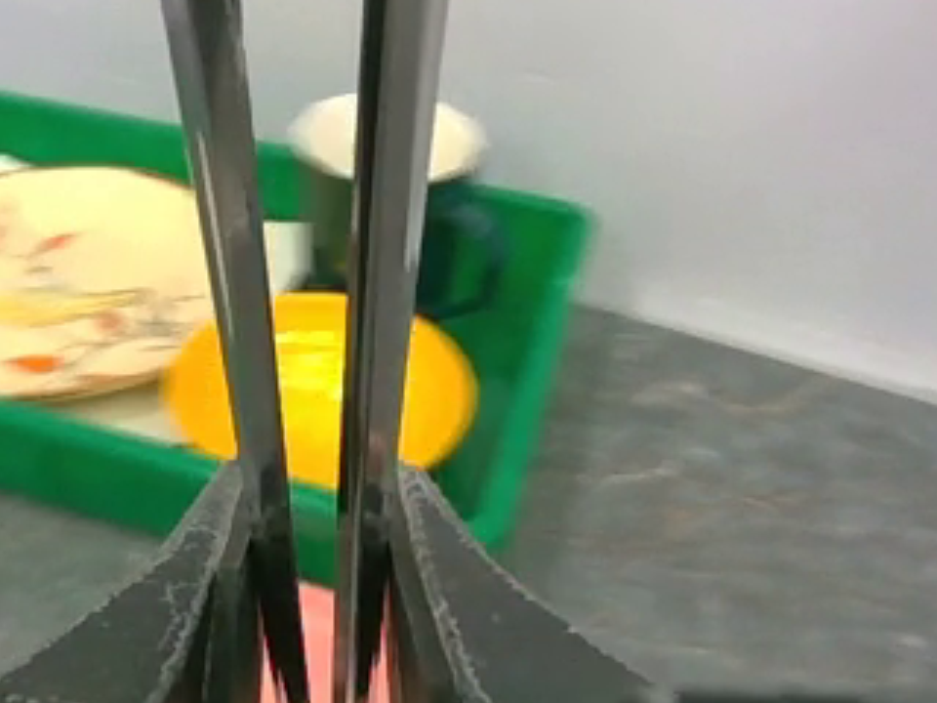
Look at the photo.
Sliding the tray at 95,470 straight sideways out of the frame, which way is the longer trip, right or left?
Right.
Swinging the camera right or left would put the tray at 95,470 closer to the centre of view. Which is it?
Left.
